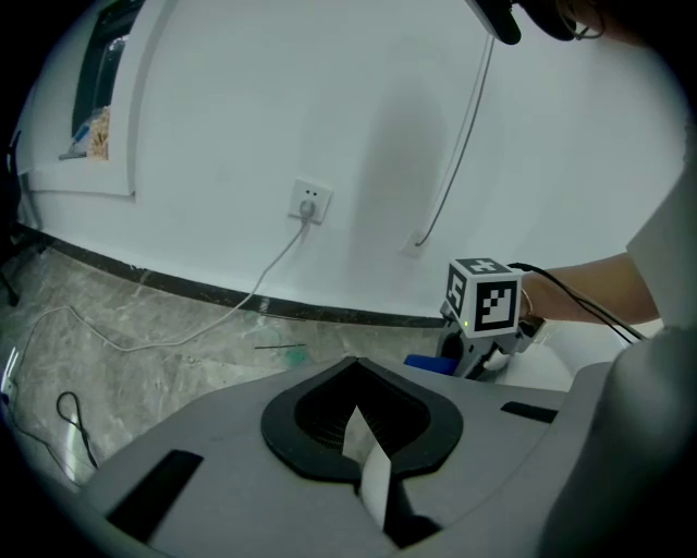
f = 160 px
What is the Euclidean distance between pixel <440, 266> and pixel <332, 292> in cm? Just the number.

42.5

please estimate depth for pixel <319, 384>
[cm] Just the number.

7.1

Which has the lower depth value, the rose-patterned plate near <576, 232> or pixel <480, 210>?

No rose-patterned plate in this image.

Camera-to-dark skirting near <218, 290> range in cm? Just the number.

44.4

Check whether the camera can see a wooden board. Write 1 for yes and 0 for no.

0

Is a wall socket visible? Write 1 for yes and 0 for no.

1

